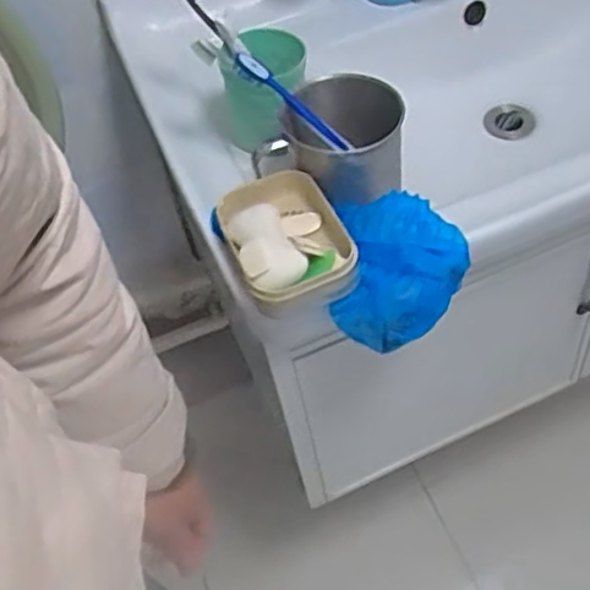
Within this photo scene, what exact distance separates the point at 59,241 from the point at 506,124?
2.057 feet

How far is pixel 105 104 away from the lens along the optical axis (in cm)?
101.6

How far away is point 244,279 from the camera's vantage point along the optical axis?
572 millimetres

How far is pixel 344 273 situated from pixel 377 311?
0.140 ft

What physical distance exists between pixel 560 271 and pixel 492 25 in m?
0.33

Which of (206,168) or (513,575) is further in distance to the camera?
(513,575)

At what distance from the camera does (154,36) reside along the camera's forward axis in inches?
31.59

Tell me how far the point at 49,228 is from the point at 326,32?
0.52 meters

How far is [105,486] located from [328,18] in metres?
0.61

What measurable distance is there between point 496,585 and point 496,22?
116.7cm

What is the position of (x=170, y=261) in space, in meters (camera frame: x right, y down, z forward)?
(-0.186, -0.052, 1.166)

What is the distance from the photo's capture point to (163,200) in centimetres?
109.6

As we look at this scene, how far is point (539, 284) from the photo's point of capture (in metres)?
0.74

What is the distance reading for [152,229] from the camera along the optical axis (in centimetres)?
113.7

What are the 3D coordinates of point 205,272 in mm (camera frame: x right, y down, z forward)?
(-134, -35, 1163)

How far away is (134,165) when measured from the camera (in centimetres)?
107.0

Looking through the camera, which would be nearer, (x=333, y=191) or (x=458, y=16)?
(x=333, y=191)

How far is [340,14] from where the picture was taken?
32.44 inches

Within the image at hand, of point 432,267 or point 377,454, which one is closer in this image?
point 432,267

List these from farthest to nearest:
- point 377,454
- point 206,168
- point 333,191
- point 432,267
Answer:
1. point 377,454
2. point 206,168
3. point 333,191
4. point 432,267

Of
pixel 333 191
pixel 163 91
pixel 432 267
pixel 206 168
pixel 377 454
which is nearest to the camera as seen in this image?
pixel 432 267

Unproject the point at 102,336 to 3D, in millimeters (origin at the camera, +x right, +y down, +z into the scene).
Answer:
(-110, 23, 449)

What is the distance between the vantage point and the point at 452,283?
1.839ft
